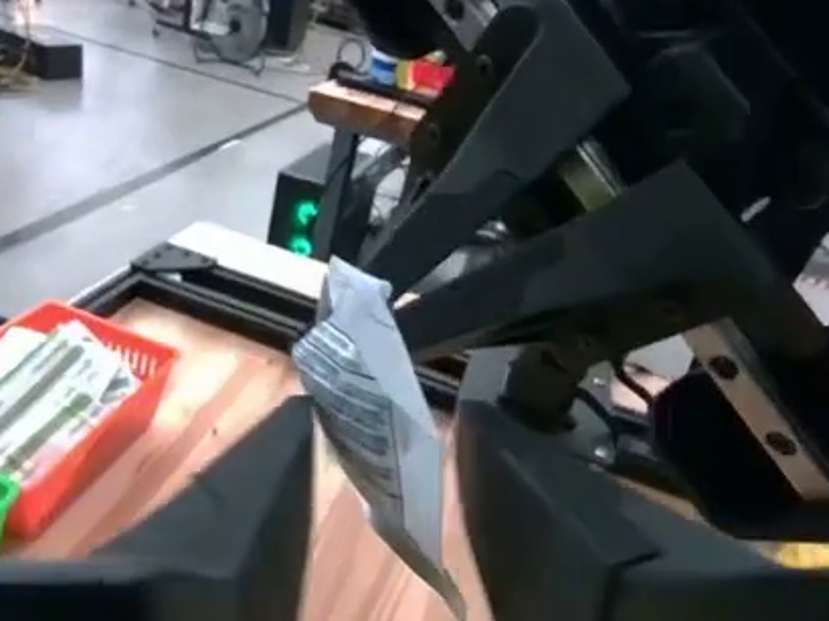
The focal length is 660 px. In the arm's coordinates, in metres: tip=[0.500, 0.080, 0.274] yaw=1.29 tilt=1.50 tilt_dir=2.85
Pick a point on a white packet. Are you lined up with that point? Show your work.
White packet: at (350, 355)
Going straight down, the gripper lands at: (394, 437)
Gap right in the picture: about -0.010 m
Gap up in the picture: about 0.002 m
Picture right, in the arm's axes = (cos(yaw), sin(yaw)) = (cos(1.29), sin(1.29)) = (0.277, 0.961)
Picture up, in the arm's axes = (-sin(yaw), cos(yaw)) = (-0.961, 0.277)
Move = gap right * picture right + gap up * picture up = -0.010 * (0.277, 0.961) + 0.002 * (-0.961, 0.277) = (-0.005, -0.009) m
Goal = tip + move = (0.500, 0.080) + (-0.005, -0.009) = (0.495, 0.071) m
Distance to move = sqrt((-0.005)^2 + (-0.009)^2) = 0.010 m
Lined up (within 0.02 m)? 0.010 < 0.02, so yes
